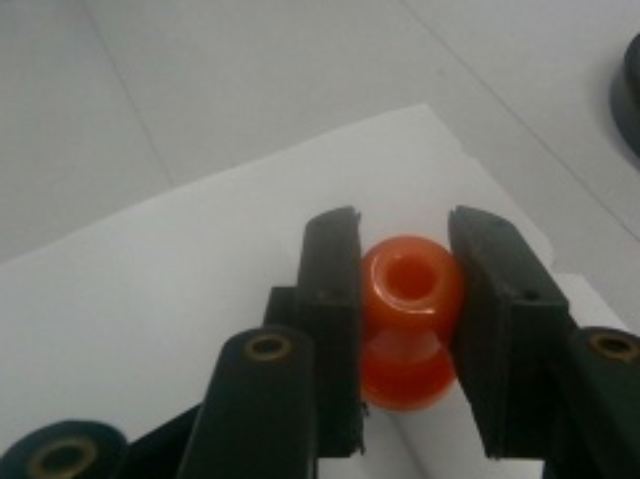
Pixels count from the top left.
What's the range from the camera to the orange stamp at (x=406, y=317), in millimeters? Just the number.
80
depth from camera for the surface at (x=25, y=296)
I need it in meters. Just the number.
0.128
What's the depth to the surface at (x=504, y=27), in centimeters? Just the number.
17.7
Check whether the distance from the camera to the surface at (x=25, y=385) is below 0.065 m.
no
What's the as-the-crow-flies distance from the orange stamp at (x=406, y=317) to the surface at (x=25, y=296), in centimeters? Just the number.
9.0
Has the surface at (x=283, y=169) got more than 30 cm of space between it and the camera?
no
